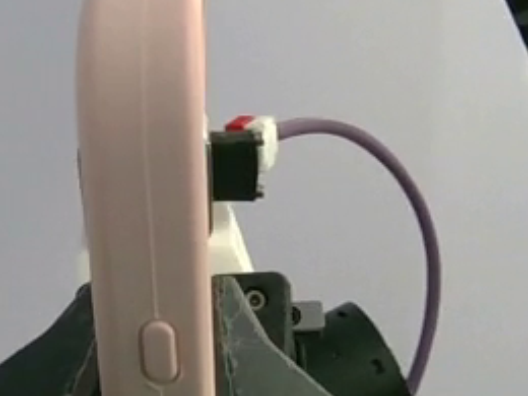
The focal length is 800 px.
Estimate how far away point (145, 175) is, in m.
0.08
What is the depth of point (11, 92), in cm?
76.6
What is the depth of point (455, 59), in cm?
85.3
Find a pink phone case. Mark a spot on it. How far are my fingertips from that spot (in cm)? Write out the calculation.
Where the fingertips would meet: pixel (172, 290), depth: about 14.9 cm
Pink phone case: pixel (143, 78), depth: about 7.8 cm
Ahead = object depth - fingertip depth = 7.8 - 14.9 = -7.1 cm
Right of the fingertips: about 0.0 cm
Down from the fingertips: about -2.9 cm
Straight-line distance = sqrt(ahead^2 + right^2 + down^2) = sqrt((-7.1)^2 + 0.0^2 + (-2.9)^2) = 7.7 cm
